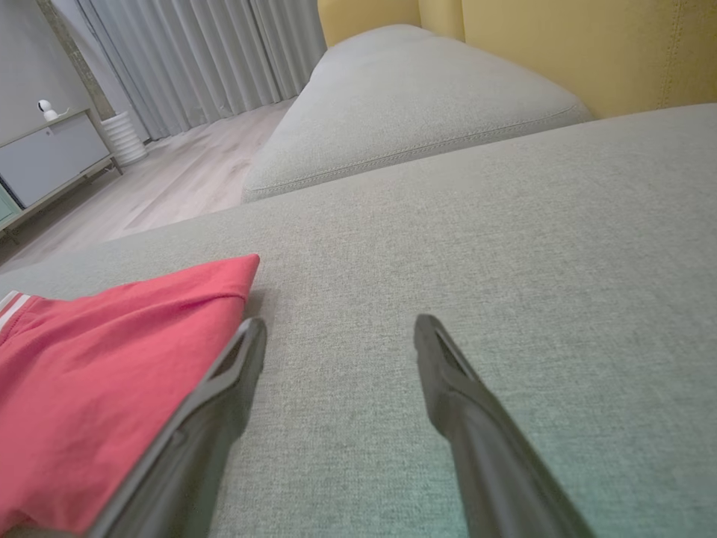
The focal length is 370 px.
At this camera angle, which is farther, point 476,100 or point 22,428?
point 476,100

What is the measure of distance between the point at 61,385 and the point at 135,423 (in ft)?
0.183

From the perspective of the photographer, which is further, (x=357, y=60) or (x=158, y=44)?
(x=158, y=44)

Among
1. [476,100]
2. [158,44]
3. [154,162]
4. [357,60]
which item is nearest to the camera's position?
[476,100]

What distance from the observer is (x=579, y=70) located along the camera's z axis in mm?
602

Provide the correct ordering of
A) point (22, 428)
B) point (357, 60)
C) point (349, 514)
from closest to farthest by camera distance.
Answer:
point (349, 514), point (22, 428), point (357, 60)

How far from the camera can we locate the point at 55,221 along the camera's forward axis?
2.171m

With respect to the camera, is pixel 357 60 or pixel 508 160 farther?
pixel 357 60

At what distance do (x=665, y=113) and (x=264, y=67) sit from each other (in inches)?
142.59

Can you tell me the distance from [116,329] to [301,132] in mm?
565

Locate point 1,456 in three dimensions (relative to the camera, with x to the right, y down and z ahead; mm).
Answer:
(-164, 86, 147)

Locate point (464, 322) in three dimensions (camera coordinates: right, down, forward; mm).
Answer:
(52, 26, 181)

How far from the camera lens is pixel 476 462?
67mm

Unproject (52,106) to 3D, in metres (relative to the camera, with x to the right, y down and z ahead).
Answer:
(-2.192, -1.174, 2.542)

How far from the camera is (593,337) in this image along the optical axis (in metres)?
0.161

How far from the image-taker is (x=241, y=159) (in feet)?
7.067

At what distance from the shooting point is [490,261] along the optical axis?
21.3cm

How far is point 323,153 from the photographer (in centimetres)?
58.9

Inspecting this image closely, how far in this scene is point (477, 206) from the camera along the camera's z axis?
266mm

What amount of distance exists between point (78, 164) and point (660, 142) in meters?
3.004

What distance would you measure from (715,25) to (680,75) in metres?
0.054

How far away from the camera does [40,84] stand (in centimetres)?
250.0

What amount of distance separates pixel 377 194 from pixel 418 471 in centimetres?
23.9
